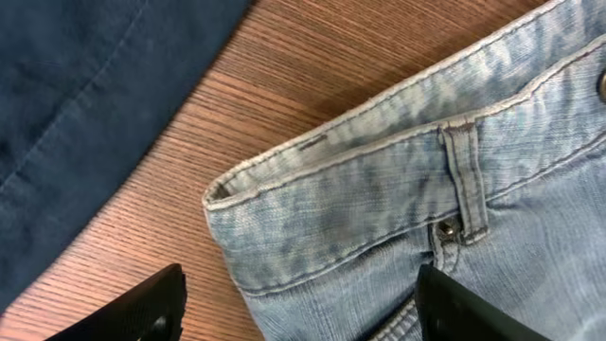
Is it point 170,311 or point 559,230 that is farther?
point 559,230

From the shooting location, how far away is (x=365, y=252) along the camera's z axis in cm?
14.1

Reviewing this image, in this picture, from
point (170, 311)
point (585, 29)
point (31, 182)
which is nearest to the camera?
point (170, 311)

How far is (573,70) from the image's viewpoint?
134mm

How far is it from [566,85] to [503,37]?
4.3cm

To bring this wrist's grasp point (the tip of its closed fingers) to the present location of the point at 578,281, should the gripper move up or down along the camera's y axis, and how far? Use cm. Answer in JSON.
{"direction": "down", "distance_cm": 2.7}

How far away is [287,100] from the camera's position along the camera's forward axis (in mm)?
118

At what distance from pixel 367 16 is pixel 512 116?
0.260 ft

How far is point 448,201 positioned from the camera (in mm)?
144

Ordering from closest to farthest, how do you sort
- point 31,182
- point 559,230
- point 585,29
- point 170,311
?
point 170,311 → point 31,182 → point 585,29 → point 559,230

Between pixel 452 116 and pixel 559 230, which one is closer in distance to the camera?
pixel 452 116

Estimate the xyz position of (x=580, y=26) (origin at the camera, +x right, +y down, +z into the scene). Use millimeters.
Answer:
(115, -60, 126)

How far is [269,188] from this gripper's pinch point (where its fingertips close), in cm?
4.1

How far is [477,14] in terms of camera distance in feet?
0.393

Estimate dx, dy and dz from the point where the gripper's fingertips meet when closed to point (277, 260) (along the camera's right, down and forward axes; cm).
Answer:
(-1.0, 0.5, 3.7)

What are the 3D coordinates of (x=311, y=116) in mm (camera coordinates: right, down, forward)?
(3, -21, 121)

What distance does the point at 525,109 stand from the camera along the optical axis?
0.135 meters

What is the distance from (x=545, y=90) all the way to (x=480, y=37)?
4.2cm

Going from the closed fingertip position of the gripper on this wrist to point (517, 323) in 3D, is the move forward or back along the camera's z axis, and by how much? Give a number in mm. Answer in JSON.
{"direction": "back", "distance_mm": 35}

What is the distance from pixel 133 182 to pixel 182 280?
47 mm

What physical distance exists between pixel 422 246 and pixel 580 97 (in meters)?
0.098

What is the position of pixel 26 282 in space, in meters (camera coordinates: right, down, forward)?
(-0.107, 0.043, 0.117)

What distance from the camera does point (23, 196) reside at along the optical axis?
106 millimetres

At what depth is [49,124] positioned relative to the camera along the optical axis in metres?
0.101

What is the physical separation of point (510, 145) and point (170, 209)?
0.499 feet

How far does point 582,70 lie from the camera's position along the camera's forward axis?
0.439ft

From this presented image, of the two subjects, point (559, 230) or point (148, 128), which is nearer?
point (148, 128)
